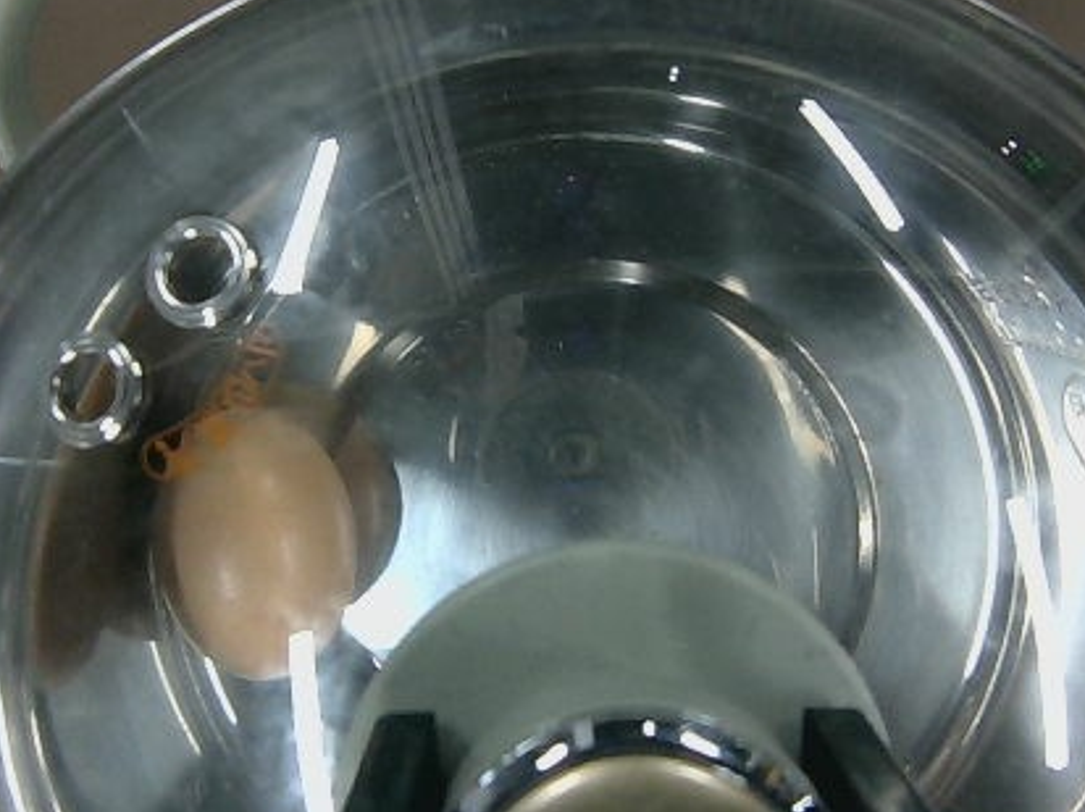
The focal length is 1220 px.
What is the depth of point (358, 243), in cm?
23.9
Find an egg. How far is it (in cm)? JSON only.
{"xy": [261, 521], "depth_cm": 25.2}
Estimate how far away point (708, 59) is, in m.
0.20
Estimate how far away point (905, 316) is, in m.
0.27
